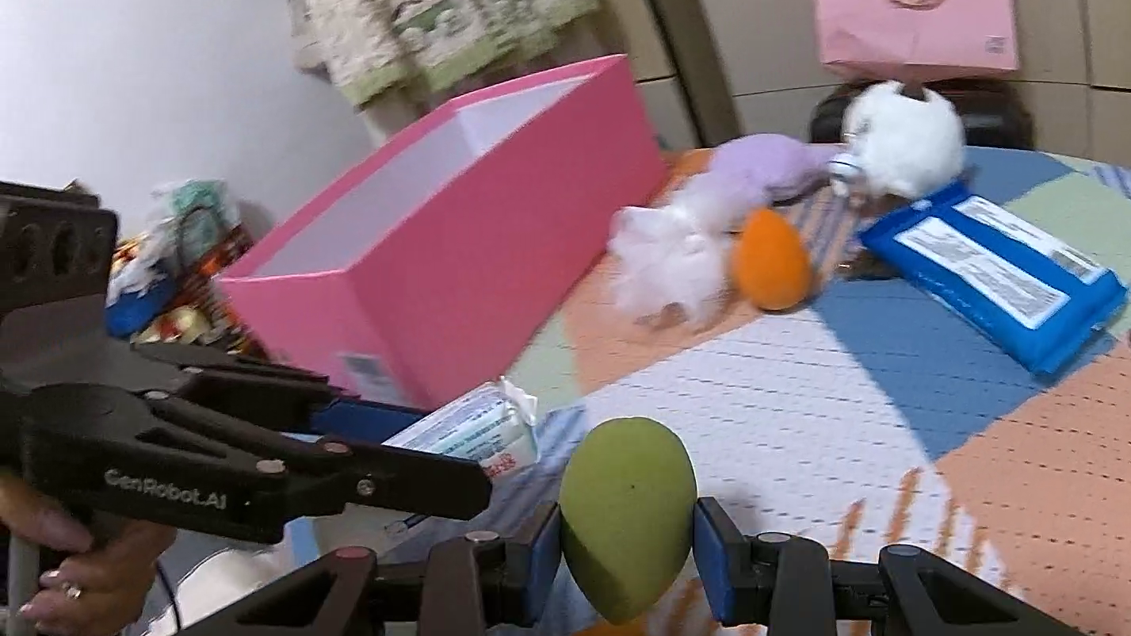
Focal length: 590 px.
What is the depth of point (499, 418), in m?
0.181
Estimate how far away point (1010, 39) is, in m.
0.598
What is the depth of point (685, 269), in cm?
29.1
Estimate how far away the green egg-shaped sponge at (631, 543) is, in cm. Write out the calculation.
Physical size ~ 4.9 cm
Edge pixels: (620, 419), (638, 615)
Size in the image = sqrt((638 - 620)**2 + (615 - 419)**2) = 197 px
Distance = focal length * physical size / size in the image = 590 * 4.9 / 197 = 14.7 cm
